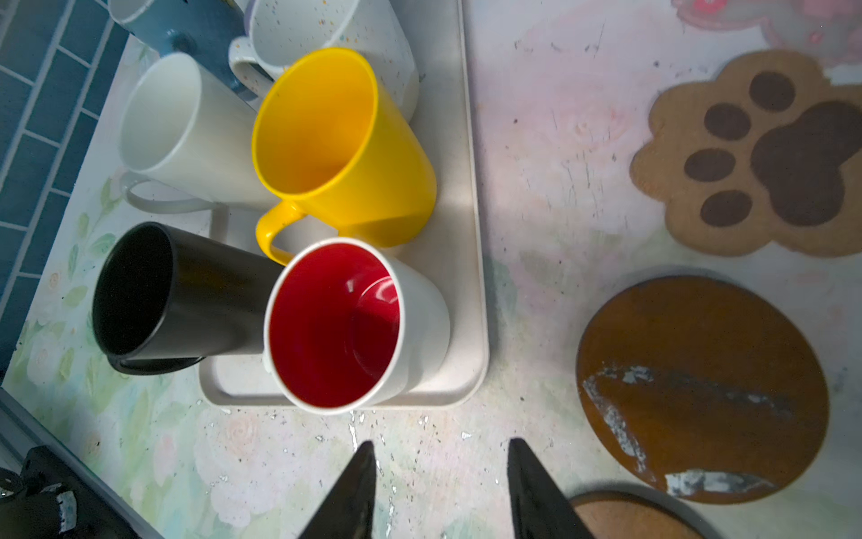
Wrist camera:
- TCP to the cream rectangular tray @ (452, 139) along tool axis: 8.2 in
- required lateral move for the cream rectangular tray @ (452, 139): right
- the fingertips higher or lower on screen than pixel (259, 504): higher
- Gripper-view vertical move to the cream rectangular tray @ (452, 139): up
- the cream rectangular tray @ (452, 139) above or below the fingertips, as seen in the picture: above
